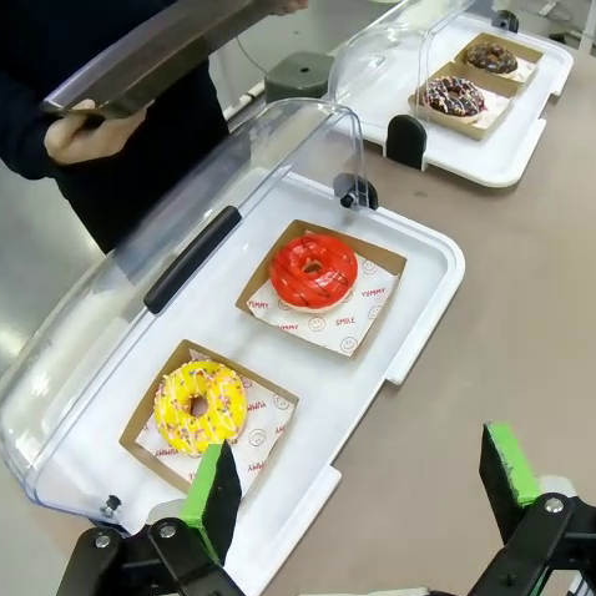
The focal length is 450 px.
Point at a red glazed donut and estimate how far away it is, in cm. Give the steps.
Location: (316, 268)
Edges: (284, 300), (342, 242)
Span in pixels = √((342 - 284)² + (300 - 242)²) = 82 px
True span ≈ 9.2 cm
Distance = focal length · true span / span in pixels = 450 · 9.2 / 82 = 50.5 cm
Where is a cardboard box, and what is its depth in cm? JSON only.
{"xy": [144, 412], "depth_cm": 41.9}
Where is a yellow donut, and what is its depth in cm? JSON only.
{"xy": [207, 380], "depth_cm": 41.6}
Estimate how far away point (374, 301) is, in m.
0.478
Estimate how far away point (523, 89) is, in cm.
66.7
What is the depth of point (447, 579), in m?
0.354
